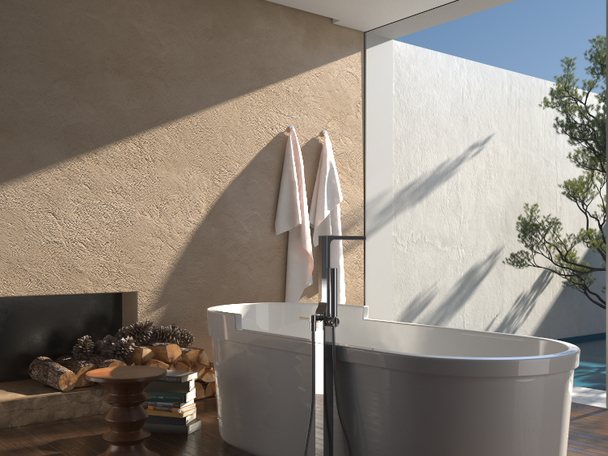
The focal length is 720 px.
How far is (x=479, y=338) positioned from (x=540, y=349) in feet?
1.14

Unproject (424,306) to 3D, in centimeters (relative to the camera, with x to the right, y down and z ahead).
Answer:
(116, 77, 692)

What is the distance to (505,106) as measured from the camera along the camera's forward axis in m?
7.81

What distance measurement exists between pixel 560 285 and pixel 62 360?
19.4 ft

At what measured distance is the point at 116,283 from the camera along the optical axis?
494 cm

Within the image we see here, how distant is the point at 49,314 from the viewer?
192 inches

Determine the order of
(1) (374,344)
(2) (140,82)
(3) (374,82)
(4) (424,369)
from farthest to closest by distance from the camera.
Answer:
(3) (374,82), (2) (140,82), (1) (374,344), (4) (424,369)

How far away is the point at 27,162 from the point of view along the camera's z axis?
4594 mm

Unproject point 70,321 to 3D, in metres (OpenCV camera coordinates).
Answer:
(-1.63, 0.65, 4.98)

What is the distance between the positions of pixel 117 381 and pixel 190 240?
2.16 m

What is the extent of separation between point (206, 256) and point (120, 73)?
1.46m

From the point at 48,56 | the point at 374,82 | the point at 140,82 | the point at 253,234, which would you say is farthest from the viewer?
the point at 374,82

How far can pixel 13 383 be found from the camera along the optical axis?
182 inches

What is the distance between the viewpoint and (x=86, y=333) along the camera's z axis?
5045 millimetres

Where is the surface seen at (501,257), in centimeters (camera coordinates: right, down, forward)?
(213, 32, 771)

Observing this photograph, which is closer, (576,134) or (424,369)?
(424,369)

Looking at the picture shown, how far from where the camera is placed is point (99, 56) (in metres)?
4.92

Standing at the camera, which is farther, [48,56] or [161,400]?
[48,56]

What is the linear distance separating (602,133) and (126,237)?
4402 millimetres

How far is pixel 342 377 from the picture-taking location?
9.56ft

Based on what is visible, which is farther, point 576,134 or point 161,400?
point 576,134

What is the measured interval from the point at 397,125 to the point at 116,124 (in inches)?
111

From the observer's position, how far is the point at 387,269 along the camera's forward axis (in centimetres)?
662
